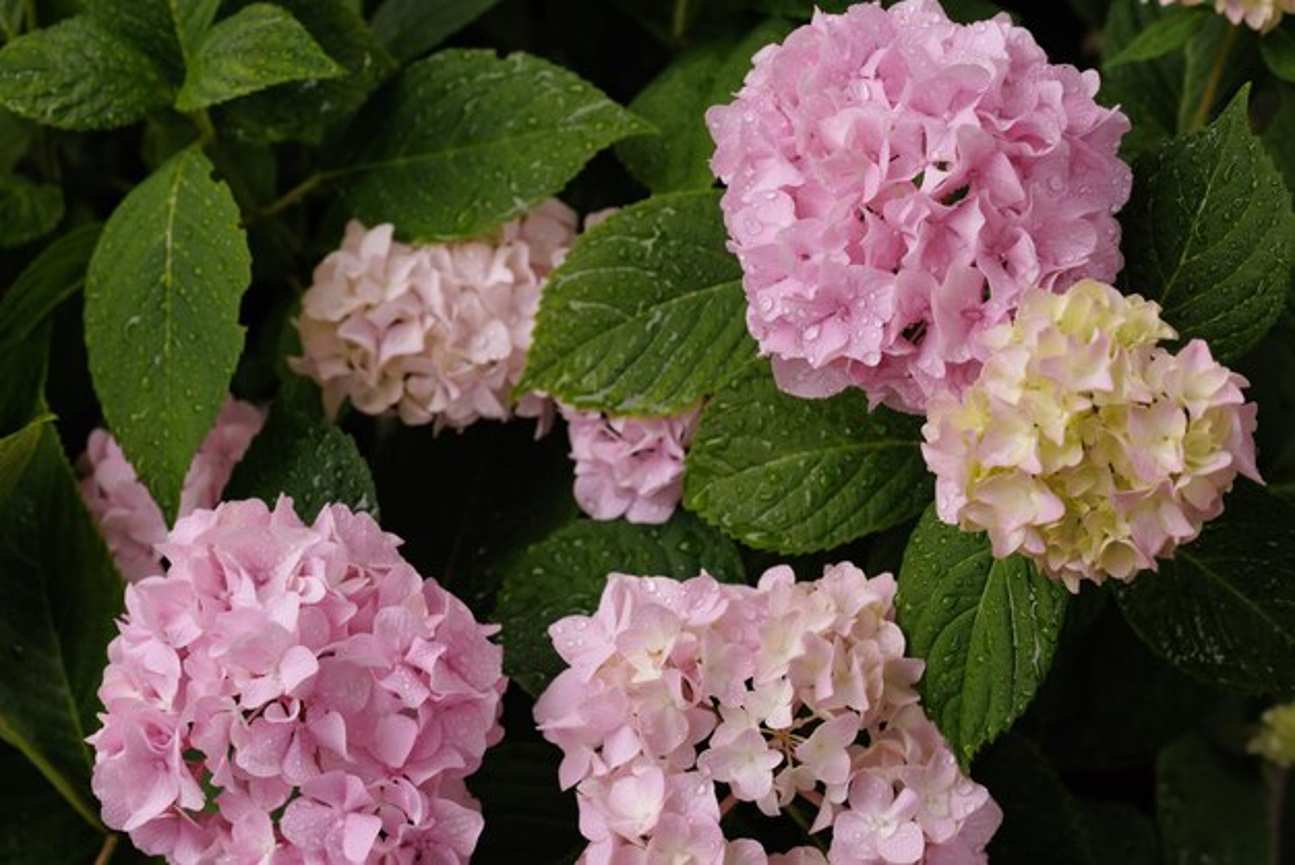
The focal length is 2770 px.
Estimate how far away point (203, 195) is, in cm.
111.2
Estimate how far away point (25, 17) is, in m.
1.206
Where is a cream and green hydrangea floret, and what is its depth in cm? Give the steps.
Location: (1089, 437)
Endpoints: (927, 462), (1254, 408)
Apparent size = √((1254 - 927)² + (462 - 408)²) = 331 px
Physical size ≈ 10.9 cm
Distance = focal length · physical size / apparent size = 2770 · 10.9 / 331 = 91.2 cm
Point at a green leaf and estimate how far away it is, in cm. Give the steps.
Location: (168, 317)
Endpoints: (164, 512), (181, 152)
Apparent size = √((181 - 164)² + (512 - 152)²) = 360 px
Physical size ≈ 14.3 cm
Distance = focal length · physical size / apparent size = 2770 · 14.3 / 360 = 110.0 cm
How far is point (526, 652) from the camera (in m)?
1.073
